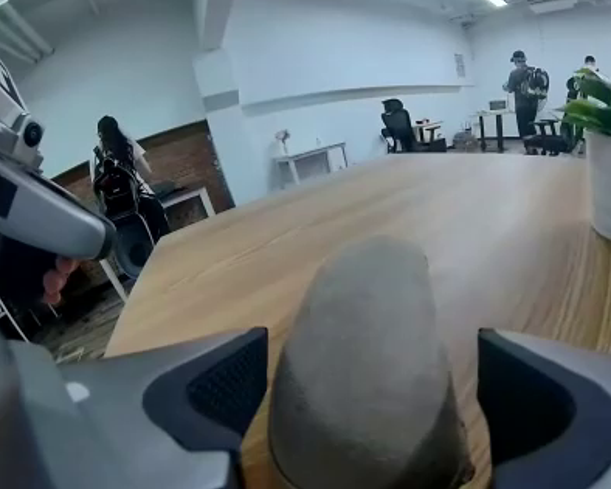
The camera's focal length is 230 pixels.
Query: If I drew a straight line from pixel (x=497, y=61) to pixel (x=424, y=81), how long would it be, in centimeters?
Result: It comes to 208.5 cm.
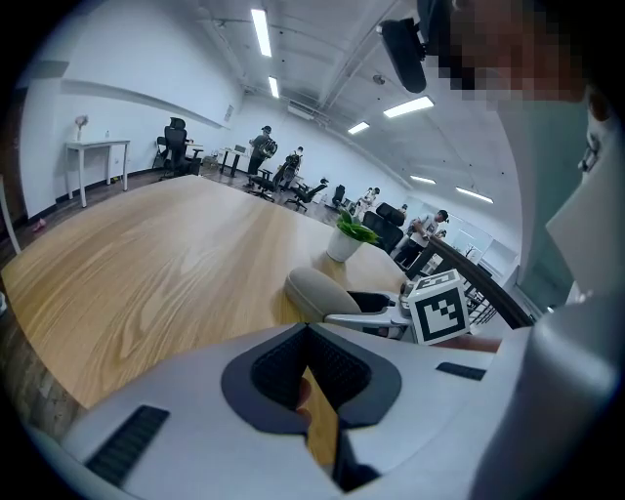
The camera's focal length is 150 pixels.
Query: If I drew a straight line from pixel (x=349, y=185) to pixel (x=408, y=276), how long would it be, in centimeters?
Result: It comes to 547.1 cm.
